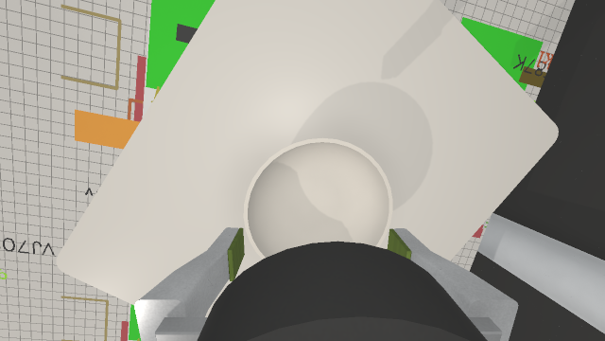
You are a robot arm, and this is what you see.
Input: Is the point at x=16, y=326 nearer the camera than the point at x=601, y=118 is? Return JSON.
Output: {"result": true}
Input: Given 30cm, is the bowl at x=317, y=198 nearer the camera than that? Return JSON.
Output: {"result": true}
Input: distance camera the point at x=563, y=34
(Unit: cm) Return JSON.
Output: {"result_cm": 47.4}
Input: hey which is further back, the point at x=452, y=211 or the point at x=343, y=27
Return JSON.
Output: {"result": "point at x=452, y=211"}
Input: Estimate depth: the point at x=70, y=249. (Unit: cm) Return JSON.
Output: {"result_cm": 19.5}
